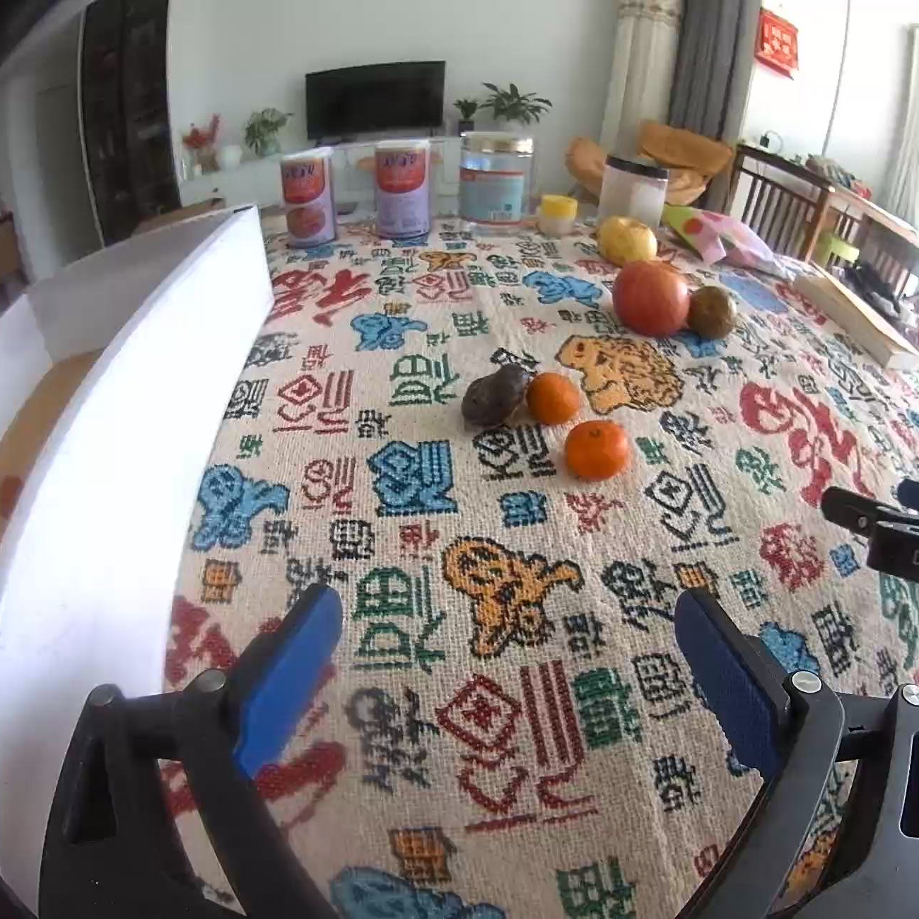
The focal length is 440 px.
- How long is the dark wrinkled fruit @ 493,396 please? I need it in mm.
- 42 millimeters
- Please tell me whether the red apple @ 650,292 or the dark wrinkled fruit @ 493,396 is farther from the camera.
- The red apple
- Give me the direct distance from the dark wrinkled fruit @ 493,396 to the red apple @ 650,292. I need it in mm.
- 175 millimeters
